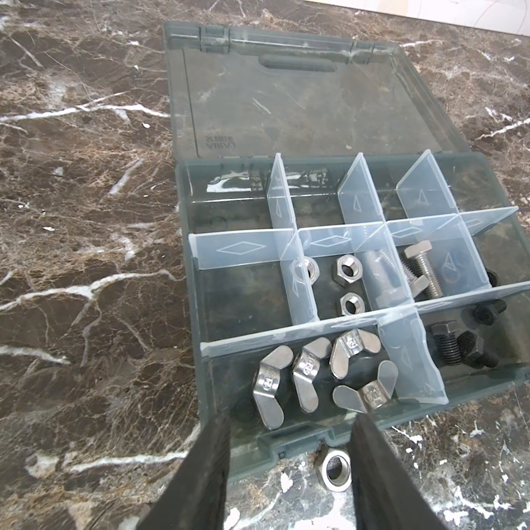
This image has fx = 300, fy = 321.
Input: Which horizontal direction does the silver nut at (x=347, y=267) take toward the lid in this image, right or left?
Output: left
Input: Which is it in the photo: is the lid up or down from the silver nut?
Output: up
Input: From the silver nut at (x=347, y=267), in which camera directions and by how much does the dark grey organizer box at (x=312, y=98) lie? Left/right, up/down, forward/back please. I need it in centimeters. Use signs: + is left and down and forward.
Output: [2.7, -18.3, 7.4]
